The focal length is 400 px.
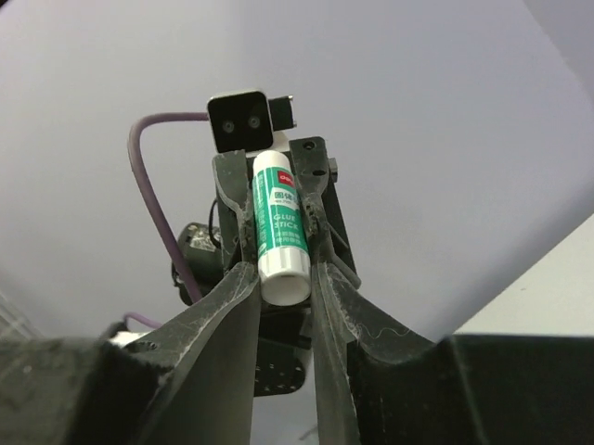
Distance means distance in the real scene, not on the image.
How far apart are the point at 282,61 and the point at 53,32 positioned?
0.368 meters

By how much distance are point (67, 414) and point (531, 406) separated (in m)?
0.034

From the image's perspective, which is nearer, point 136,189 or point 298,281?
point 298,281

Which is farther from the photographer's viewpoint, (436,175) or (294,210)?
(436,175)

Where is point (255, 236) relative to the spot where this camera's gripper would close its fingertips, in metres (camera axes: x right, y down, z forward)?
(-0.012, -0.012, 0.010)

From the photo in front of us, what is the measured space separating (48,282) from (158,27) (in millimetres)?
473

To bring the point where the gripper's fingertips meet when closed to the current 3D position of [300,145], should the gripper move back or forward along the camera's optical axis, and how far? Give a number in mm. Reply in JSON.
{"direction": "forward", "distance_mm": 105}

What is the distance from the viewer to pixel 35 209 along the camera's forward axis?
0.673m

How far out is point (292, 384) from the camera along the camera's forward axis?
1.102 feet

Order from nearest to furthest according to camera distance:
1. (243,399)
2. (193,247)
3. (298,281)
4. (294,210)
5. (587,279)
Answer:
1. (243,399)
2. (298,281)
3. (294,210)
4. (193,247)
5. (587,279)

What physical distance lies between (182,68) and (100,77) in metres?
0.133

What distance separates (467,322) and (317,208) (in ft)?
2.269

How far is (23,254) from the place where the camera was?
68.3 cm

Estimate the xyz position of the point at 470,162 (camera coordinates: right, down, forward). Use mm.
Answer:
(315, -109, 733)

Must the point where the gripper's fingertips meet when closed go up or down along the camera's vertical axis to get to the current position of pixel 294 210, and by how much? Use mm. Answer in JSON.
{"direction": "up", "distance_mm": 23}

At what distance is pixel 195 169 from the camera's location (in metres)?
0.686

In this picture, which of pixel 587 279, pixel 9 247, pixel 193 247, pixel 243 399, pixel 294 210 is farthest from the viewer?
pixel 9 247

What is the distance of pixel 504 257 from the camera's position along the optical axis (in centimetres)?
77.0

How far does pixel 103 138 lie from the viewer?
66.4 cm

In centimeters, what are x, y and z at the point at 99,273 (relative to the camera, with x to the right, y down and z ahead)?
(-34.6, 8.9, 70.1)

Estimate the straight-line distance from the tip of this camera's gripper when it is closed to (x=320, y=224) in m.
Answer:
0.022

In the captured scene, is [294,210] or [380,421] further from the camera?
[294,210]

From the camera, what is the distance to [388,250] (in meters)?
0.746

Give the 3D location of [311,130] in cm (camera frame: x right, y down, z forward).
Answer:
(2.5, -15.9, 69.5)

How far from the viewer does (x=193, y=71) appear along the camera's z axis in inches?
25.97

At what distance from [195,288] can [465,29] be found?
656 millimetres

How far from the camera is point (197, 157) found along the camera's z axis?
683mm
